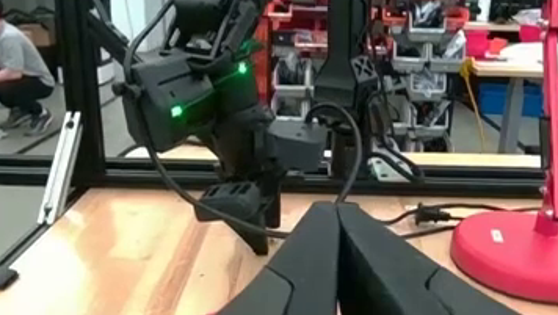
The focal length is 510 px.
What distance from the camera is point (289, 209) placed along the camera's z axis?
2.080 feet

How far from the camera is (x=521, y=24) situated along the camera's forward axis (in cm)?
263.4

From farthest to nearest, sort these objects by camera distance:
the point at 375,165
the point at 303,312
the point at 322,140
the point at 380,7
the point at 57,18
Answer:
1. the point at 380,7
2. the point at 375,165
3. the point at 57,18
4. the point at 322,140
5. the point at 303,312

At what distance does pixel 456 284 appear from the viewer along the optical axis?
7.0cm

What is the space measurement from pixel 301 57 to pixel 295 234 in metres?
2.226

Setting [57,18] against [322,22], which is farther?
[322,22]

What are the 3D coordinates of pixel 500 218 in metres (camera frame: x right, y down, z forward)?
(0.240, 0.066, 0.549)

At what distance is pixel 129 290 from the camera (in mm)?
469

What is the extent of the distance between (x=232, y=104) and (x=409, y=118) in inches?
72.70

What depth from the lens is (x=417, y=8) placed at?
6.803 ft

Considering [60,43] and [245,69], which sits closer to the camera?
[245,69]

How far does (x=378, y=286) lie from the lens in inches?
2.85

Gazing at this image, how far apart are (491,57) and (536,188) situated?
180.6 centimetres

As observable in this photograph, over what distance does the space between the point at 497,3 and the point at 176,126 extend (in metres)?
3.948

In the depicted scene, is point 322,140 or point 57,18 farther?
point 57,18

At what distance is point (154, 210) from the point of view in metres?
0.626

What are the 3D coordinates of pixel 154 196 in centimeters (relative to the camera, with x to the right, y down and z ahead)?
(-16.1, 5.0, 66.0)

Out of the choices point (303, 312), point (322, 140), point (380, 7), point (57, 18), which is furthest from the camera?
point (380, 7)

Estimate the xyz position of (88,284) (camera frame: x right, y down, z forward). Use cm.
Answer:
(-17.6, 11.7, 47.6)

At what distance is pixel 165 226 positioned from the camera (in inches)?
23.10

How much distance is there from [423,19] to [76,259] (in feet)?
6.137

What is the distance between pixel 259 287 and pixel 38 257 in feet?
1.697

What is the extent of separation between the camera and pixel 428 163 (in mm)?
764
